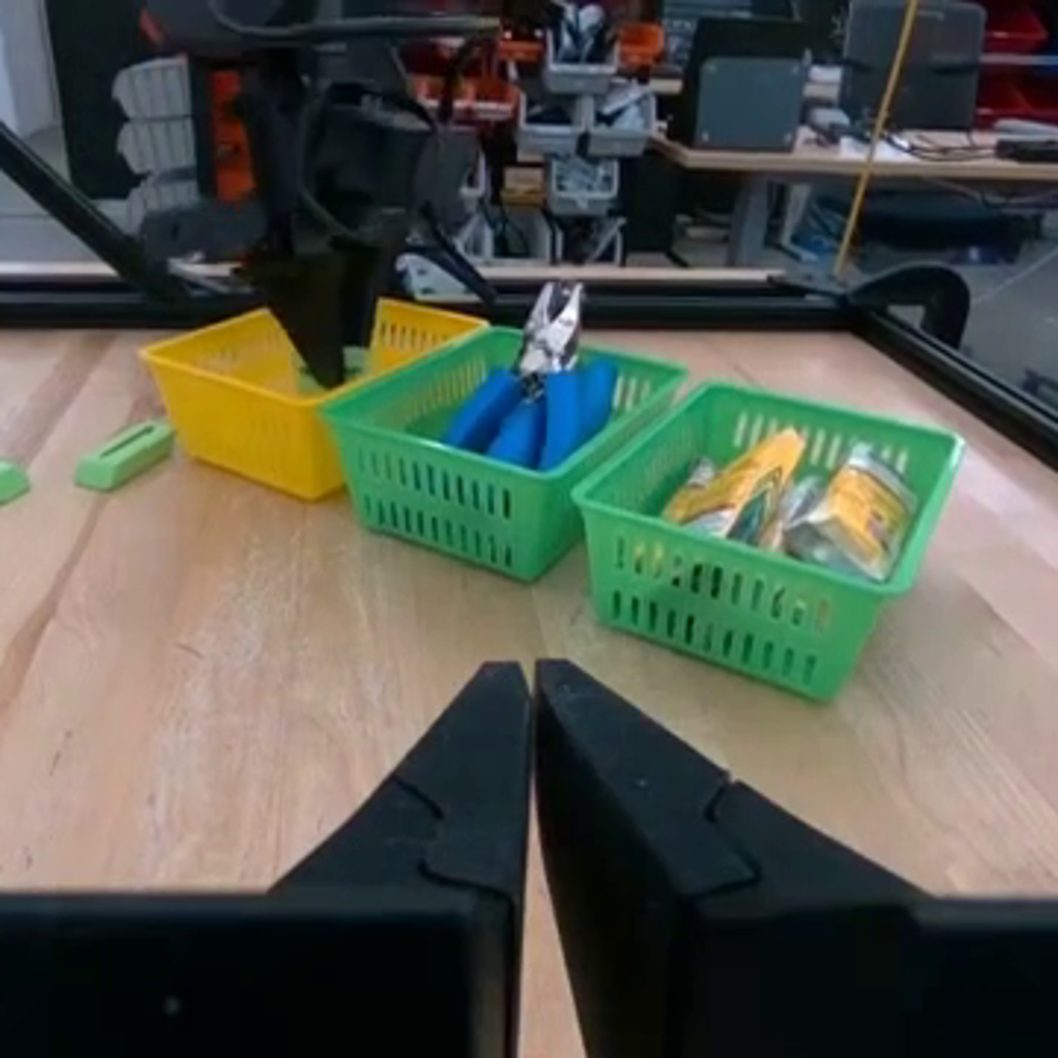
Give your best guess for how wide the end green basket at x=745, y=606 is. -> 5 in
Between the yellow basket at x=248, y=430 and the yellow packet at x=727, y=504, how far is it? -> 9 in
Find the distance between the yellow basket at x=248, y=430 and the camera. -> 18 in
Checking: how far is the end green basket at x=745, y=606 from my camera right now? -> 13 in
